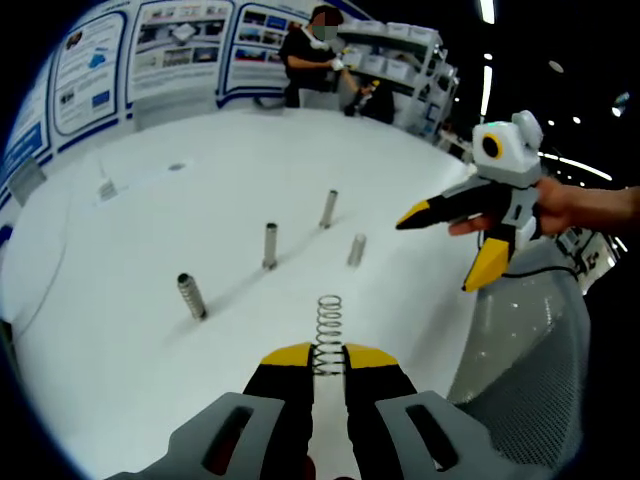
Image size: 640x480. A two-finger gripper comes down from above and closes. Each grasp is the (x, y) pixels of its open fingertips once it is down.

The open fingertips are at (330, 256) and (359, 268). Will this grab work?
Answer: No

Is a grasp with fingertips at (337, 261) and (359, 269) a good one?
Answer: No

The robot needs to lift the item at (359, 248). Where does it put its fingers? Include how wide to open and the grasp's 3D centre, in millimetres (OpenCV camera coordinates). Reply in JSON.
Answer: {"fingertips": [[344, 246], [370, 256]], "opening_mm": 39, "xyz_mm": [46, 8, 285]}

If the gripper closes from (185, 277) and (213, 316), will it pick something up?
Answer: Yes

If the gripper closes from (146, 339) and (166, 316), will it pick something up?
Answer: No

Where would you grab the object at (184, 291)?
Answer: [[179, 320], [210, 280]]

